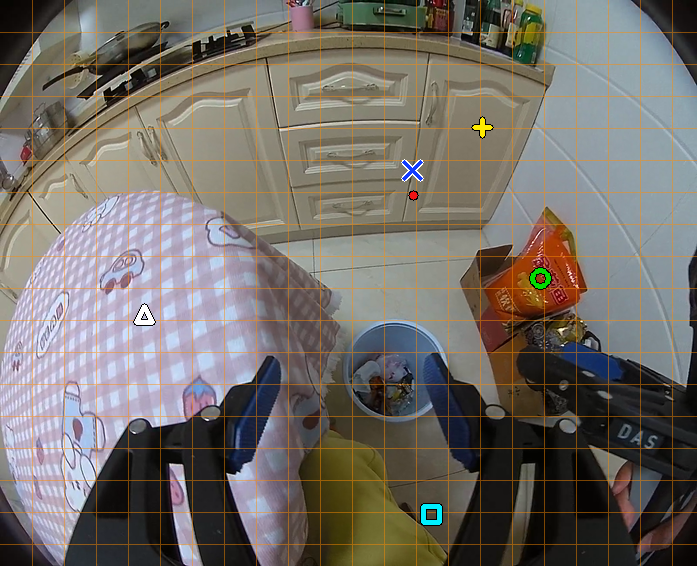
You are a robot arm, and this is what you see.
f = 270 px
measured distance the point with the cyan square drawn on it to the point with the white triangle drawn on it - 0.922 metres.
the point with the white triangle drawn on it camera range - 0.166 metres.
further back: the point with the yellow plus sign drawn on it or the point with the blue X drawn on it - The point with the blue X drawn on it.
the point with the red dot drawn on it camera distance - 0.914 metres.
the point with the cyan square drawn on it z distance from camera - 0.604 metres.
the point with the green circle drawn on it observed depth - 0.670 metres.
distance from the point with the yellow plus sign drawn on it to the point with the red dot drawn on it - 0.361 metres.
